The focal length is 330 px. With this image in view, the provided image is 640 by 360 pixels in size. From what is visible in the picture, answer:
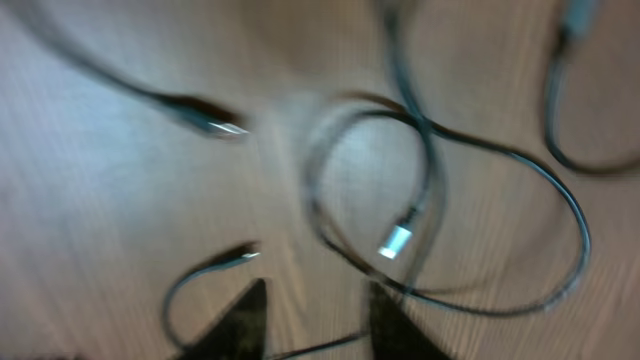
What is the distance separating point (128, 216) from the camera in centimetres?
21.5

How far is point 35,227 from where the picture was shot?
0.214 meters

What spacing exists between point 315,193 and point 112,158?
126mm

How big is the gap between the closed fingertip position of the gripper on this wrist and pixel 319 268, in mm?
156

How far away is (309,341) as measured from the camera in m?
0.289

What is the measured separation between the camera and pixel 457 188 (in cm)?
22.1

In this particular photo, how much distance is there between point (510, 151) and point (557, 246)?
104 millimetres

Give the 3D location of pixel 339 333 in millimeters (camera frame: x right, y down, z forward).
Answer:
(16, 135, 287)

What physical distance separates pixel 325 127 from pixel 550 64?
13.4 cm

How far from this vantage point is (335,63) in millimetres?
177

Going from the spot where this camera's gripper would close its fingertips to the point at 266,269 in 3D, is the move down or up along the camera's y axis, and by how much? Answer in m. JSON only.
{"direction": "down", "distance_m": 0.033}

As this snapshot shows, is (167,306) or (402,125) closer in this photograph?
(402,125)

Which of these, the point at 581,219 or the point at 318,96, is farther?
the point at 581,219

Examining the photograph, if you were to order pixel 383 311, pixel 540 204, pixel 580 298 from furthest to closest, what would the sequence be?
1. pixel 580 298
2. pixel 540 204
3. pixel 383 311

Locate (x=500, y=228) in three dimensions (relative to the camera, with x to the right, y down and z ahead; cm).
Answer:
(13.4, 3.5, 24.0)

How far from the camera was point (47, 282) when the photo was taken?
0.237 meters

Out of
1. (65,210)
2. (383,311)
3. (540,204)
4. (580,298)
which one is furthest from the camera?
(580,298)

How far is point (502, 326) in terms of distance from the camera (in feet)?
0.973

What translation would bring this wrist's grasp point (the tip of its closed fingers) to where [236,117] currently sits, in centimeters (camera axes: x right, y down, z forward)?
(-4.8, -7.0, 9.2)

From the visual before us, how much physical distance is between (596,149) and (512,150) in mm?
58

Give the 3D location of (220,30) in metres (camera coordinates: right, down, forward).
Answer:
(-0.051, -0.077, 0.165)

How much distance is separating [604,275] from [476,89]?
21.8cm

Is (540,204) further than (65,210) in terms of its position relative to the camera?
Yes

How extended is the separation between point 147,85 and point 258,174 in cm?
7.9

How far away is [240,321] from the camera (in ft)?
0.217

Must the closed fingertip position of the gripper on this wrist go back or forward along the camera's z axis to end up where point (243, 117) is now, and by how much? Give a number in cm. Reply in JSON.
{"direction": "forward", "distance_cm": 9.3}

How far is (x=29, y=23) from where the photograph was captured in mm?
158
